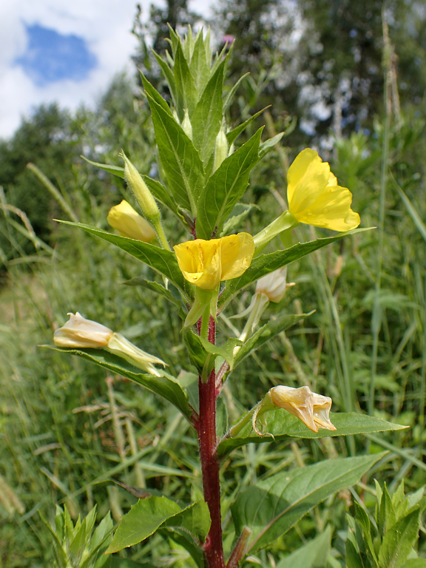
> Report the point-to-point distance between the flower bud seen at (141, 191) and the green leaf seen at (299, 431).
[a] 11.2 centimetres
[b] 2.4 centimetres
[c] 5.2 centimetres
a
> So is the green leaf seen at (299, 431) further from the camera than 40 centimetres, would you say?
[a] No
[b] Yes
a
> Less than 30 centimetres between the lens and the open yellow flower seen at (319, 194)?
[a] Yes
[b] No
a
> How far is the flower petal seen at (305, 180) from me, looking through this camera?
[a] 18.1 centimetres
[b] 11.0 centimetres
a
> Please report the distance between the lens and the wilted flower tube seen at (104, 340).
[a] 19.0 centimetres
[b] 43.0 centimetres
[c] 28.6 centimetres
a
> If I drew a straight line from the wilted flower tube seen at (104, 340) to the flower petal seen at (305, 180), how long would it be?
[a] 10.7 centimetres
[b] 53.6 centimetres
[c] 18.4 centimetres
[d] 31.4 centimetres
a
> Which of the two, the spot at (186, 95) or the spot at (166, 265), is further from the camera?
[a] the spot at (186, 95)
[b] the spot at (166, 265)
a
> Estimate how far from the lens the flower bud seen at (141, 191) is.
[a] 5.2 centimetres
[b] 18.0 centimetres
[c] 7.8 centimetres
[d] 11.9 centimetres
b
